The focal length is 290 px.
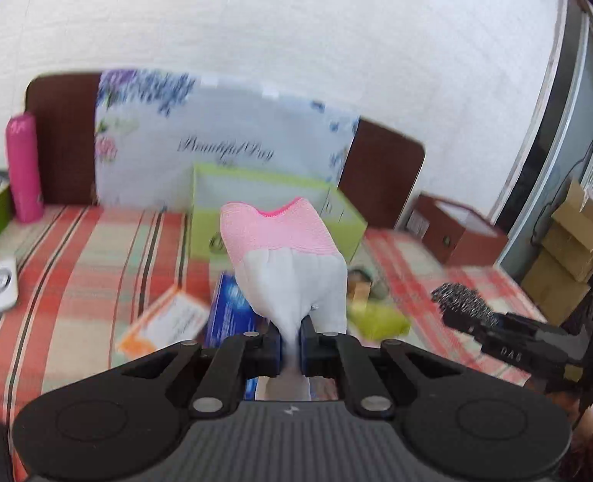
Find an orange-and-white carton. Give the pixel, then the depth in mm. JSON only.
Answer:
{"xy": [164, 324], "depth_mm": 285}

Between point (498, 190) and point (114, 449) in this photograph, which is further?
point (498, 190)

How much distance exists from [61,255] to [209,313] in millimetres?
257

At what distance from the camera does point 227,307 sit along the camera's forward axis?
31.6cm

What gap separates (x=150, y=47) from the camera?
1.141 ft

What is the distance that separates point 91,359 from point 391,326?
358 millimetres

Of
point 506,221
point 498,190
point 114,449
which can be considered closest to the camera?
point 114,449

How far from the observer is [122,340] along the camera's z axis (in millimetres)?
248

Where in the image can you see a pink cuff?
[279,233]

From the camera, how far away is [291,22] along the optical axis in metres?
0.40

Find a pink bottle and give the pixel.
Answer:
[22,167]

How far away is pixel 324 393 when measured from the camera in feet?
0.94

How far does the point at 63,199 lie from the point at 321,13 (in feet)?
1.97

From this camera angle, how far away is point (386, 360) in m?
0.09

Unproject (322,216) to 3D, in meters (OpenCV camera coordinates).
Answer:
(0.056, -0.052, 0.605)

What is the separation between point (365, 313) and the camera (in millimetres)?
368

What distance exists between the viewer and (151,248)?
399 millimetres

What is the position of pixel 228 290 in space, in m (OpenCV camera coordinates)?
(-0.083, 0.061, 0.339)

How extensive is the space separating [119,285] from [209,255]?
0.461 feet
